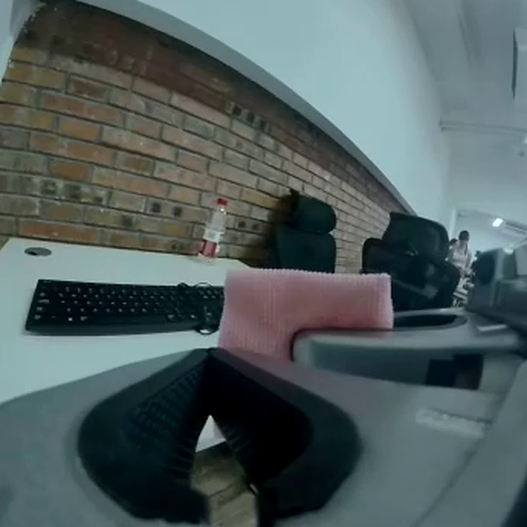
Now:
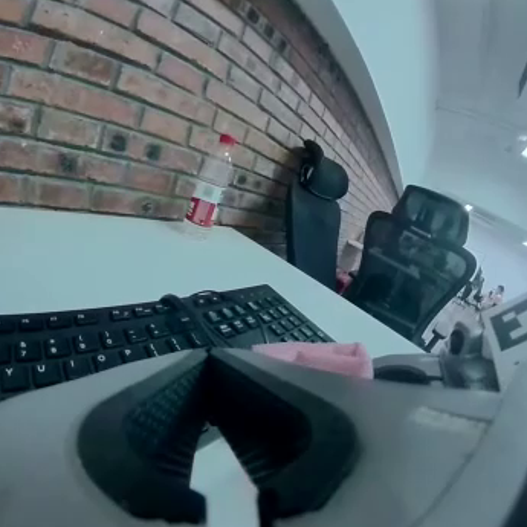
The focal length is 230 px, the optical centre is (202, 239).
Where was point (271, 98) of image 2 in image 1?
[258, 164]
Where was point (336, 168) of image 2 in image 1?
[323, 207]
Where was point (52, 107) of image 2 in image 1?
[117, 190]
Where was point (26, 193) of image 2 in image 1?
[102, 238]
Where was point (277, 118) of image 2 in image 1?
[265, 177]
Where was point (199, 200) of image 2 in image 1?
[206, 241]
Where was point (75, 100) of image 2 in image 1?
[130, 185]
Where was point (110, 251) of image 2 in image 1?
[153, 269]
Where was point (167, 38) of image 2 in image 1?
[180, 141]
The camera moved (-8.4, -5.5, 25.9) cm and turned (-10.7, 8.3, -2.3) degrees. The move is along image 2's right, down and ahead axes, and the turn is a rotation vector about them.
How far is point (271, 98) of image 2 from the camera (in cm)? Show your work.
Same point in image 1: (258, 164)
Lens distortion: too large to triangulate
Depth by eye ~ 58.5 cm
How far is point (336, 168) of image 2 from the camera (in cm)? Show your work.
Same point in image 1: (323, 207)
Lens distortion: too large to triangulate
Depth by eye ~ 75.0 cm
